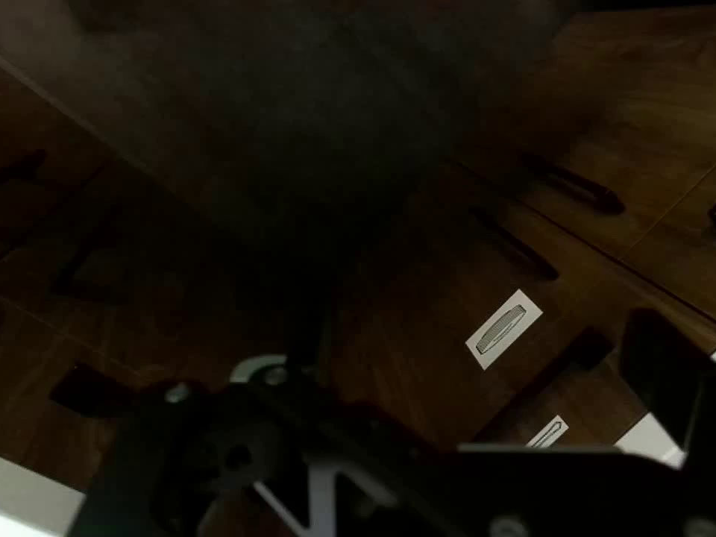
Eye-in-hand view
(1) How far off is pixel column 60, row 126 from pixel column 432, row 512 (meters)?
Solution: 1.005 meters.
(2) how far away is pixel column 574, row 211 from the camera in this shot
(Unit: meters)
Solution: 0.668 meters.
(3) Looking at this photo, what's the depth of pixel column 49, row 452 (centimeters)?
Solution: 40.4 centimeters.
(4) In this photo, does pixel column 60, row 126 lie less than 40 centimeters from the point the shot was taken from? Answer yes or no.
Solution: No.
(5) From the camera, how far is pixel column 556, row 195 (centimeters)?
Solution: 72.0 centimeters.
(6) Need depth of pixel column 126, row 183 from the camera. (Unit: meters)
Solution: 0.903 meters.
